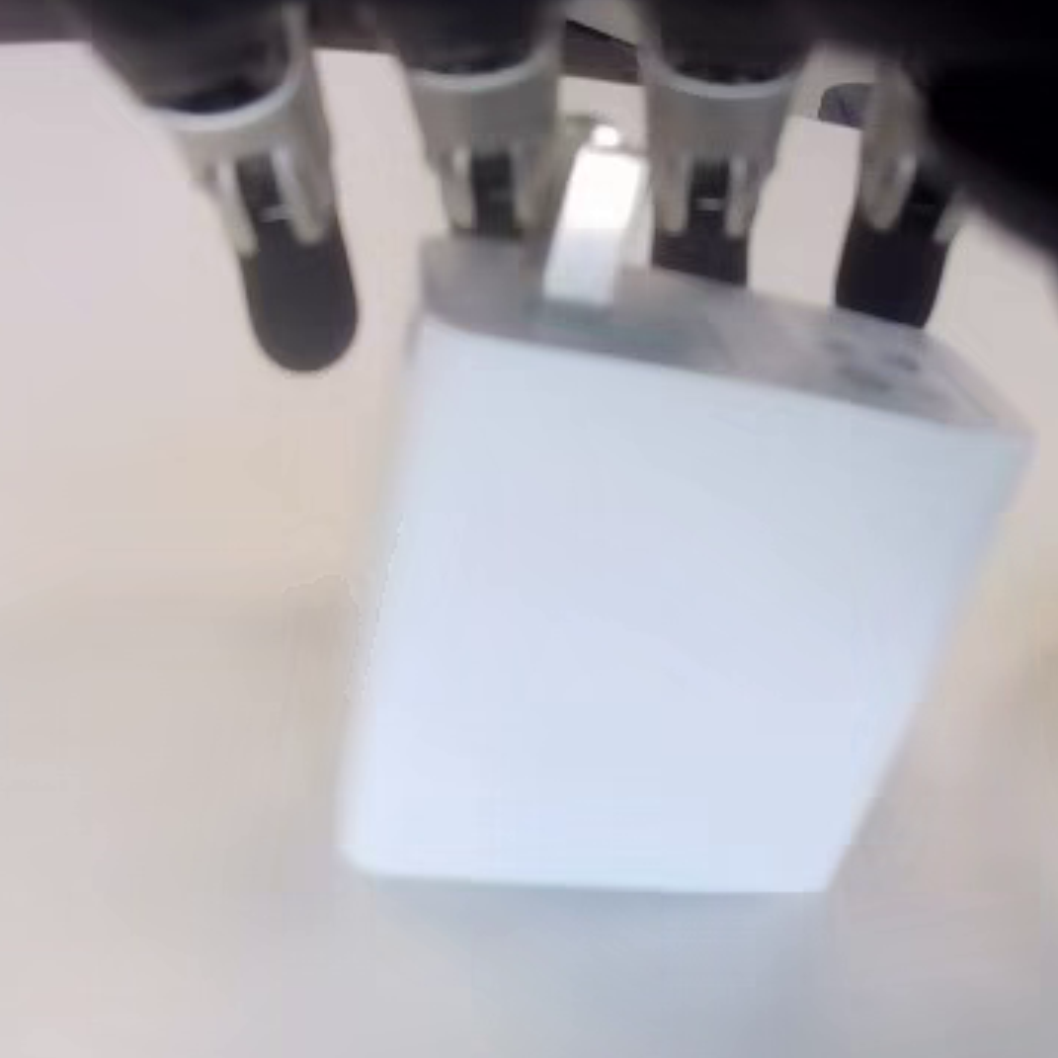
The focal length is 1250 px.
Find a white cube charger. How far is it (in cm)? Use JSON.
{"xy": [662, 623], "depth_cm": 11.5}
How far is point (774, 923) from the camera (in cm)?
13.8
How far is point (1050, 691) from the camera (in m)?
0.19
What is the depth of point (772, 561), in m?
0.11
